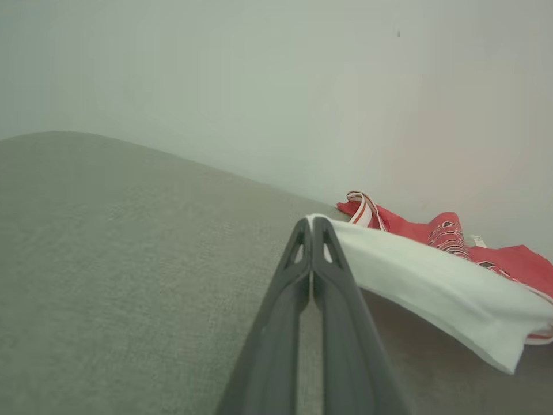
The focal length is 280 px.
- Would you say the spot at column 117, row 221 is behind the wall at pixel column 284, row 86, depth-wise, from the camera's view? Return JSON.
- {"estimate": false}
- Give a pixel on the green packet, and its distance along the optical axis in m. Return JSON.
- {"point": null, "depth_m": null}
